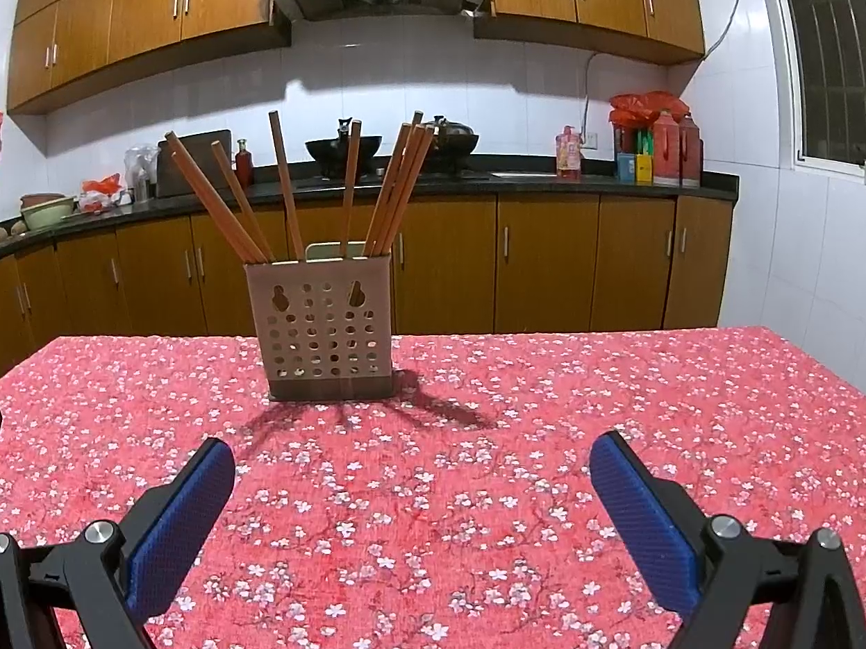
The width of the perforated utensil holder at (323, 311) is 12.9 centimetres.
The distance from the camera to the chopstick at (257, 239) is 35.4 centimetres.
The straight-line distance between the perforated utensil holder at (323, 311) and the chopstick at (257, 239) is 8.8 centimetres.
The distance from the camera to the perforated utensil holder at (323, 311) is 38.5 centimetres.
